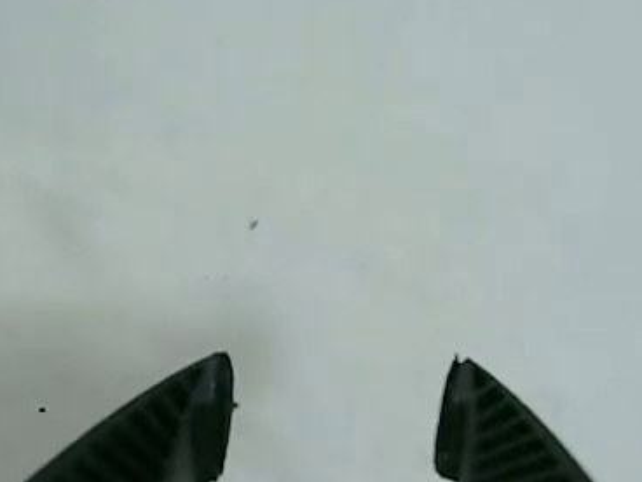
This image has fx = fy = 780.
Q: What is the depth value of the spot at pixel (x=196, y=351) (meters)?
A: Approximately 0.164 m.
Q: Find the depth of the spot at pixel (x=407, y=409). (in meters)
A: Close to 0.173 m.
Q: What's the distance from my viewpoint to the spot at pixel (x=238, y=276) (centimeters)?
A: Around 16.9 cm.
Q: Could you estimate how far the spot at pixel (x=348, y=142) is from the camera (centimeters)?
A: Estimated at 18.0 cm.
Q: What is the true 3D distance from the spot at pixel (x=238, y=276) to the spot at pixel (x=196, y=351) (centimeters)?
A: My estimate is 1.8 cm.
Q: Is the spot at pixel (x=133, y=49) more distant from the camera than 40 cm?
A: Nope
